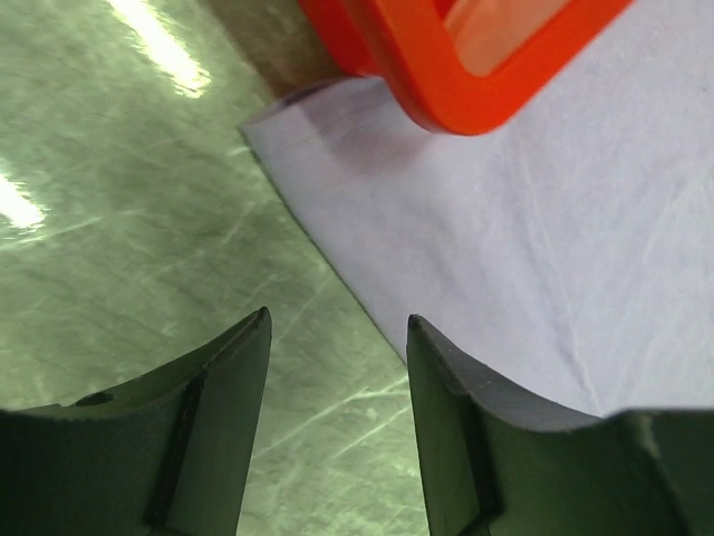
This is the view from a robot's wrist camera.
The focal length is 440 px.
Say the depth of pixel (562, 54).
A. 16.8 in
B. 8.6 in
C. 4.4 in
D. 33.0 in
C
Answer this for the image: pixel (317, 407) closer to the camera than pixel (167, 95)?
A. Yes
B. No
B
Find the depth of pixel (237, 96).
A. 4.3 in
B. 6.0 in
B
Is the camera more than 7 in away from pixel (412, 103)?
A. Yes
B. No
B
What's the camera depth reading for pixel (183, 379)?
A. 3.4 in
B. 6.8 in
A
